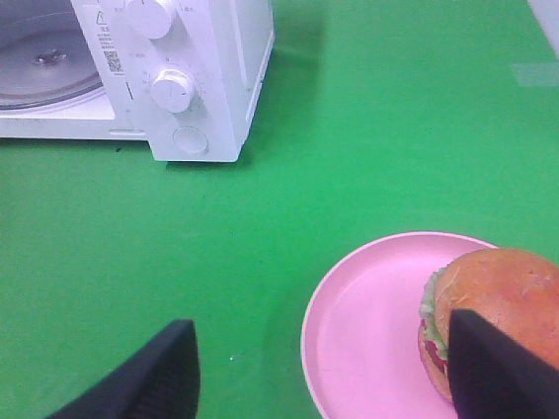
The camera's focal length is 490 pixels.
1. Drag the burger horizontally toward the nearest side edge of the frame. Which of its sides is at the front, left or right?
right
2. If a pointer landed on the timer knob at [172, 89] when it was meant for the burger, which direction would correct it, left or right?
right
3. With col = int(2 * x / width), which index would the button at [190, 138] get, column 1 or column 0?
column 0
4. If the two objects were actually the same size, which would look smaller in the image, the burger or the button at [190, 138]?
the button
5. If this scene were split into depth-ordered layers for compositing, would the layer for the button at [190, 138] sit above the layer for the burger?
no
